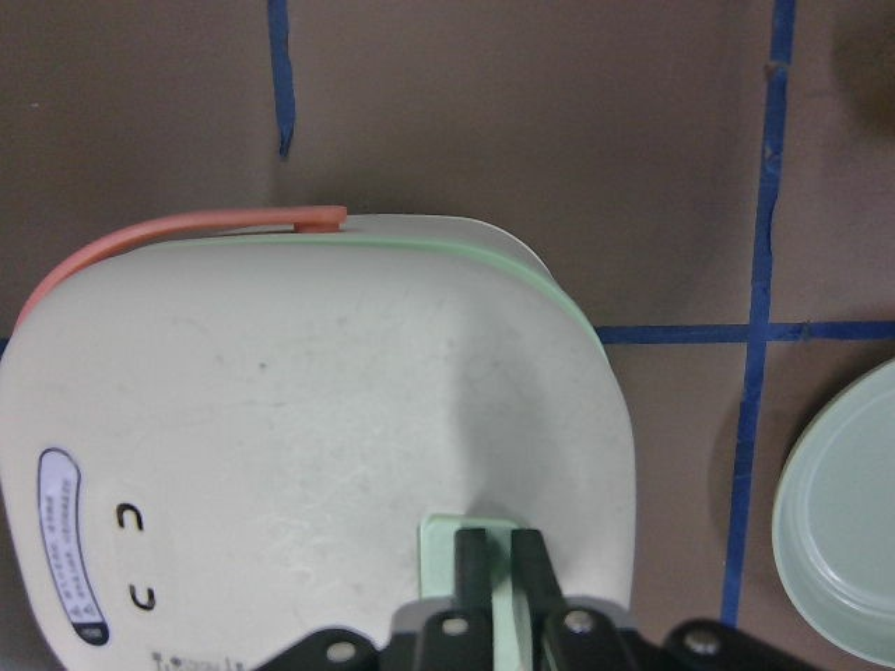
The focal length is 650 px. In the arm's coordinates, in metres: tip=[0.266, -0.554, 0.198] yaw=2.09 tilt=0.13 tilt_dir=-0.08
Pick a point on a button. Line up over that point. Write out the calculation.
Button: pixel (441, 537)
Spot straight below the gripper: (500, 368)
Gap right in the image ≈ -0.015 m
Gap up in the image ≈ 0.006 m, after correcting for the viewing angle (in raw pixels, the point is below the landing spot)
Image right, in the arm's axes = (cos(yaw), sin(yaw)) = (cos(2.09), sin(2.09)) = (-0.496, 0.868)
Image up, in the arm's axes = (-sin(yaw), cos(yaw)) = (-0.868, -0.496)
Move = gap right · image right + gap up · image up = -0.015 · (-0.496, 0.868) + 0.006 · (-0.868, -0.496) = (0.002, -0.016) m
Goal = tip + move = (0.266, -0.554) + (0.002, -0.016) = (0.268, -0.570) m
Length of the move = √(0.002² + (-0.016)²) = 0.016 m
Lined up to begin with (within 0.02 m)? 0.016 < 0.02, so yes
